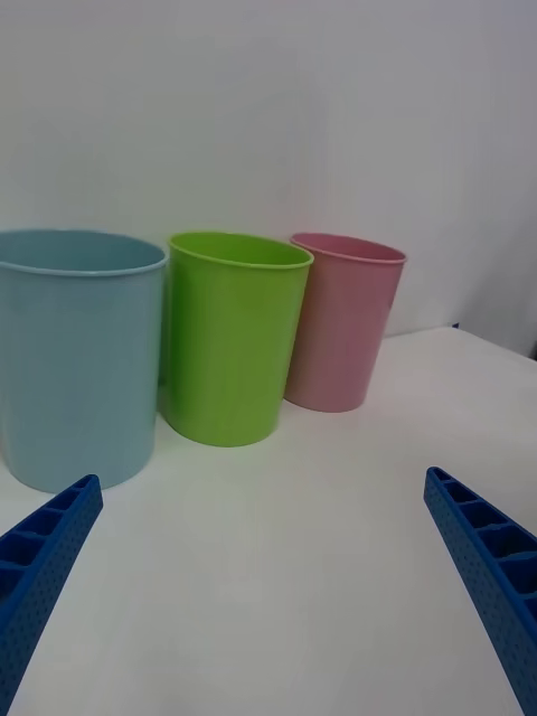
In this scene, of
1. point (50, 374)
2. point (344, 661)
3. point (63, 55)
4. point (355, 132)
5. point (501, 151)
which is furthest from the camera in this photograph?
point (501, 151)

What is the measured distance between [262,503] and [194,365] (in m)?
0.162

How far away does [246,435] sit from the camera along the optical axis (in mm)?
519

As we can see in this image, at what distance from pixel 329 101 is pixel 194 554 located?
0.601m

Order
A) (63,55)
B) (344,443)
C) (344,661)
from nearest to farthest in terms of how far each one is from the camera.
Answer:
1. (344,661)
2. (63,55)
3. (344,443)

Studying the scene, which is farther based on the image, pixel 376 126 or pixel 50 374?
pixel 376 126

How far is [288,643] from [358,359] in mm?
371

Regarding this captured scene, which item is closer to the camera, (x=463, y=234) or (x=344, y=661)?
(x=344, y=661)

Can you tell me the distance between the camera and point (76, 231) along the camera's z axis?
18.15 inches

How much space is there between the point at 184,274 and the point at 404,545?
0.344 metres

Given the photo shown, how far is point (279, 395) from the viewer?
531mm

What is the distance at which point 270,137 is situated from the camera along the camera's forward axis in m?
0.583

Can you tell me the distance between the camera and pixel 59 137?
0.444 metres

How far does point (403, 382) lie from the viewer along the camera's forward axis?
75.8cm

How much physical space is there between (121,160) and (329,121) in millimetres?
313

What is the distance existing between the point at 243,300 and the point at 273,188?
257mm

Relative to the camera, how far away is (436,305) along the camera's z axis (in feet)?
3.310

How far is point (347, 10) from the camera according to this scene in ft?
1.868

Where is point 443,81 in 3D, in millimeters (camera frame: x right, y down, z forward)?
(295, -467, 727)

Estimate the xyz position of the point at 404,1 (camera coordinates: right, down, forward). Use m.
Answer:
(0.195, -0.508, 0.616)

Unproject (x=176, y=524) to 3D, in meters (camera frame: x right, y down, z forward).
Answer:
(-0.082, 0.148, 0.395)

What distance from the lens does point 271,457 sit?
1.679ft

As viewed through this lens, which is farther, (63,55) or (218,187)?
(218,187)
